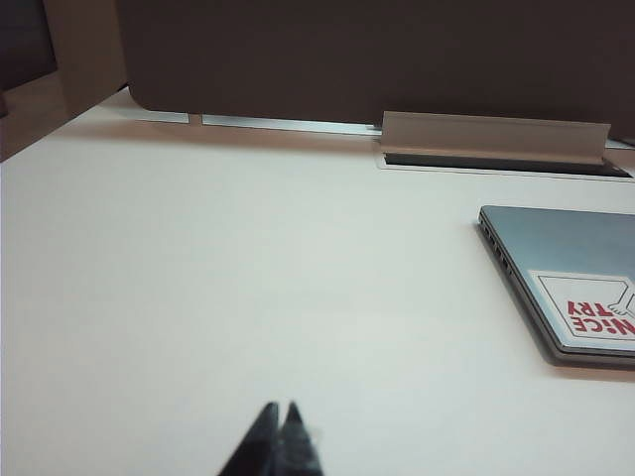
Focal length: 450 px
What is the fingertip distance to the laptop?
15.8 inches
